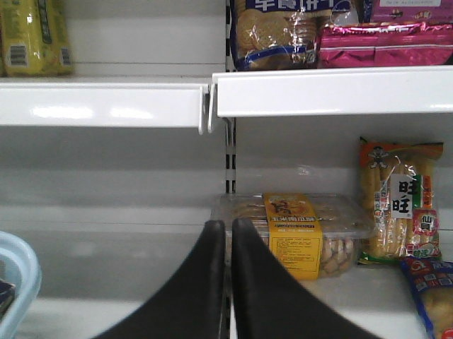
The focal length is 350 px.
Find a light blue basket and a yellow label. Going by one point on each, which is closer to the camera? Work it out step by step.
Light blue basket: pixel (23, 271), depth ≈ 31.7 cm
Yellow label: pixel (294, 227), depth ≈ 48.6 cm
Depths: 31.7 < 48.6
Answer: light blue basket
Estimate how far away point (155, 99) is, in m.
0.260
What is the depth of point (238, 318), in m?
0.093
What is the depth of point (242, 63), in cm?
49.1
